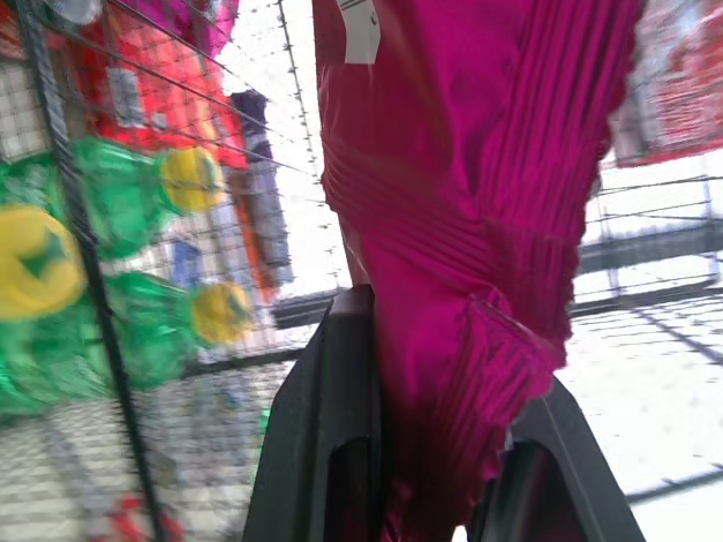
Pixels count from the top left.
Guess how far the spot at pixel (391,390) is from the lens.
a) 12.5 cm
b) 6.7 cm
b)
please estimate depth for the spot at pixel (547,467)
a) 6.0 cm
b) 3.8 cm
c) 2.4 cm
a)
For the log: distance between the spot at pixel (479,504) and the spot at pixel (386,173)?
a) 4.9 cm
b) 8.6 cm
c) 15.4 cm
a)
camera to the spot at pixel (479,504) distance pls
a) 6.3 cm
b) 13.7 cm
a)
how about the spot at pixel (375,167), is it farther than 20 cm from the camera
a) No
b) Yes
a)
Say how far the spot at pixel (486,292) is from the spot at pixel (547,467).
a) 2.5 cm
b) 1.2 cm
a)
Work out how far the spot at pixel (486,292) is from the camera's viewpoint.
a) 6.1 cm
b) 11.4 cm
a)
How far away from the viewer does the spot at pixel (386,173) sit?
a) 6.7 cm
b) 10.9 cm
a)
